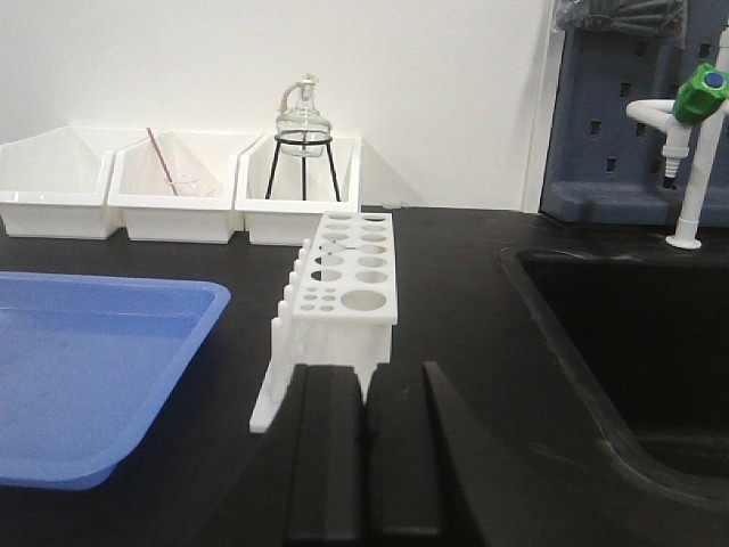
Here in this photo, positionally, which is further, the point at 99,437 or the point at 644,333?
the point at 644,333

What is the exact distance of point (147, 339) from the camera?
50.5cm

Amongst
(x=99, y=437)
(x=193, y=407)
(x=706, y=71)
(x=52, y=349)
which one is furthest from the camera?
(x=706, y=71)

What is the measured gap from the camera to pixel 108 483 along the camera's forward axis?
0.347 meters

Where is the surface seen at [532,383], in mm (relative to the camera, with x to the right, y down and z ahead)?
(138, 106, 467)

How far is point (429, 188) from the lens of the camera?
3.074ft

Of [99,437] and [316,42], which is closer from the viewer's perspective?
[99,437]

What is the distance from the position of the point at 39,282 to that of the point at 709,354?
0.833m

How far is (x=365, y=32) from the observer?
2.791 feet

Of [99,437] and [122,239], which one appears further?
[122,239]

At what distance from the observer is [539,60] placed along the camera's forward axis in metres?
0.862

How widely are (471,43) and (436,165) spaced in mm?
190

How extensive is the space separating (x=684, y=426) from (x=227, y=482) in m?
0.736

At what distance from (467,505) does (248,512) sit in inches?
1.09

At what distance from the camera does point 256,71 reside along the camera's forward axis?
34.34 inches

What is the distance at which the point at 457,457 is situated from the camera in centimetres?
8.3

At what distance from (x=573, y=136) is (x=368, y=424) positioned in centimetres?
86.7

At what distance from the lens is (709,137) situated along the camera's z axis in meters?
0.742

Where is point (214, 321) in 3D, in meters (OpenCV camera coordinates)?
(-0.128, 0.057, 0.481)

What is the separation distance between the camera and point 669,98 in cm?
85.1

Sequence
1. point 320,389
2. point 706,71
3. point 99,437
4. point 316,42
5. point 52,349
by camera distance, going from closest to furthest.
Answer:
point 320,389 → point 99,437 → point 52,349 → point 706,71 → point 316,42

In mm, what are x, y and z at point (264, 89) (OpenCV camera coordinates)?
(-157, -258, 882)

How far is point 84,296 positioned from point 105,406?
0.169 m
